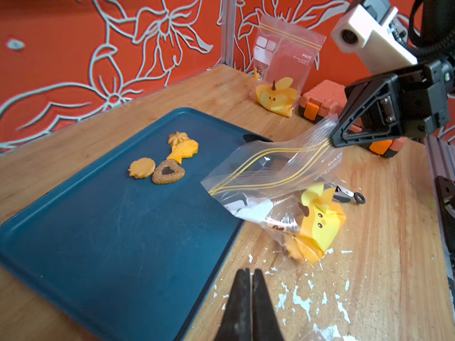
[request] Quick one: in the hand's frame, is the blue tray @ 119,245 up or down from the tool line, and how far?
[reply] Down by 11.2 centimeters
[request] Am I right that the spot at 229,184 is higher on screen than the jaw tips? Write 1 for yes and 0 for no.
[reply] 1
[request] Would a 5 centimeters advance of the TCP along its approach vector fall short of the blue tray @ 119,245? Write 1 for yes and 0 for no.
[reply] 1
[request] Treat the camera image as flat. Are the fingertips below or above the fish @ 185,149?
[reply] Below
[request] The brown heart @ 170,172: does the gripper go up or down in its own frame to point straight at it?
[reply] Down
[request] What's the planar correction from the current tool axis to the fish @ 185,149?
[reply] Left by 12.6 centimeters; down by 5.0 centimeters
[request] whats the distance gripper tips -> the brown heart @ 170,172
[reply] Roughly 28.2 centimeters
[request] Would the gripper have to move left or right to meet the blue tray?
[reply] Left
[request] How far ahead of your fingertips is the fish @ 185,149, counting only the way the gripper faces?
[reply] Roughly 28.6 centimeters
